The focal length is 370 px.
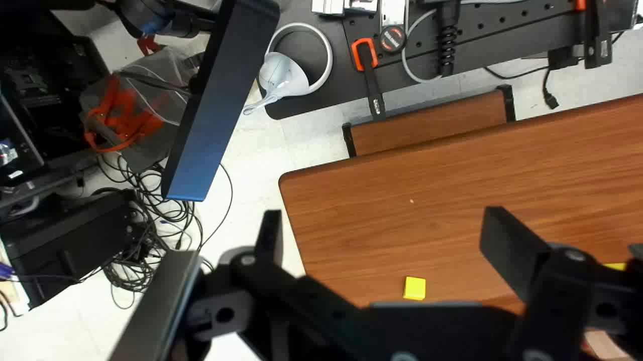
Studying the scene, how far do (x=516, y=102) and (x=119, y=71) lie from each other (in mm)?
1229

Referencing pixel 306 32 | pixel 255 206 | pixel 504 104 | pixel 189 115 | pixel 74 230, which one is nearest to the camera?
pixel 189 115

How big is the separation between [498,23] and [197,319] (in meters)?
0.502

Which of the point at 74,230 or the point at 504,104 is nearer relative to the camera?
the point at 504,104

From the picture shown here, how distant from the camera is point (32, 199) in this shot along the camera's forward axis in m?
1.307

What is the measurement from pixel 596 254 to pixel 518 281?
1.749ft

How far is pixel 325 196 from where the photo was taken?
56.9 centimetres

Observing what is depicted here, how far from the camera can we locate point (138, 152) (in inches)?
45.77

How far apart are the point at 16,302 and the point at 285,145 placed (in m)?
0.946

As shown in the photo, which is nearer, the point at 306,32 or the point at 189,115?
the point at 189,115

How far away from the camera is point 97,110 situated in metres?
1.078

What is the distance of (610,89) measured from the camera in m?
1.111

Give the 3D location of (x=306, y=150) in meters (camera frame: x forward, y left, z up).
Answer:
(1.357, 0.056, 0.115)

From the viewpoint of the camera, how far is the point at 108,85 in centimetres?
110.7

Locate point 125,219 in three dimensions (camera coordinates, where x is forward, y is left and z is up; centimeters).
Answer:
(146.7, 78.0, -15.0)

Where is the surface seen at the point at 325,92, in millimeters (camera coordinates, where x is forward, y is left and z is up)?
(530, -6, 129)

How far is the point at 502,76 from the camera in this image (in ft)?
3.742

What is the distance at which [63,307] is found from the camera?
179.1 cm

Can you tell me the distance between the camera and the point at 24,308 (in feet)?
3.542

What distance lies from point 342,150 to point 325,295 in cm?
125.0

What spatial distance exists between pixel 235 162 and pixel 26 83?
0.660m

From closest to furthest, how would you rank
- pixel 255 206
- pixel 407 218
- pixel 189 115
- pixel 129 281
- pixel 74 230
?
pixel 189 115, pixel 407 218, pixel 74 230, pixel 255 206, pixel 129 281

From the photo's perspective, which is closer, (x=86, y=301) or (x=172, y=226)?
(x=172, y=226)
